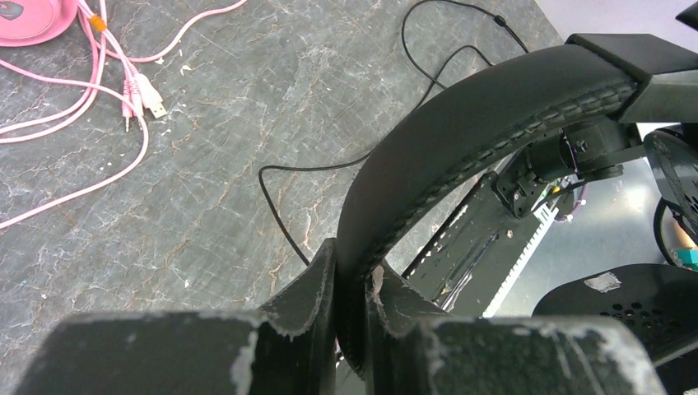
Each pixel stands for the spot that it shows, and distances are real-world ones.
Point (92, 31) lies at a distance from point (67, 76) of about 0.052 m.
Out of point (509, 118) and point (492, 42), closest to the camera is point (509, 118).
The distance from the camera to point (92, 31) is 0.340 m.
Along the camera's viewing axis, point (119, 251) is 0.317 m out.
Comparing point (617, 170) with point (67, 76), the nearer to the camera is point (67, 76).
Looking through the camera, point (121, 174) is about 0.326 m away.
